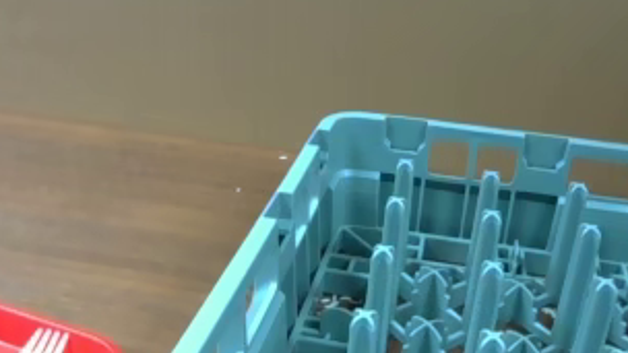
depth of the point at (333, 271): 44.4cm
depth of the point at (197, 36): 63.4cm
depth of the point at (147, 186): 57.9cm
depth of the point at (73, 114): 70.2cm
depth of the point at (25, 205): 54.3cm
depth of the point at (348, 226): 47.9cm
